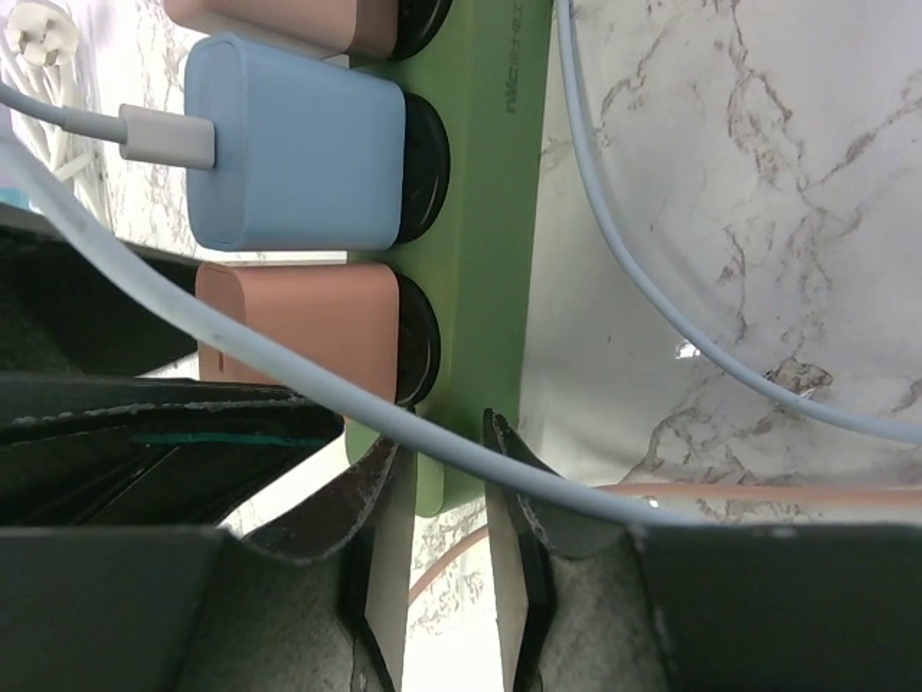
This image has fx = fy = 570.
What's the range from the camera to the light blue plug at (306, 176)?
11.7 centimetres

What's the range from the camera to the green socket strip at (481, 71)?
12.7 centimetres

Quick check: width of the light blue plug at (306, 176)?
4.1 centimetres

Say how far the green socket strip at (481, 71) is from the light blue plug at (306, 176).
4.7 centimetres

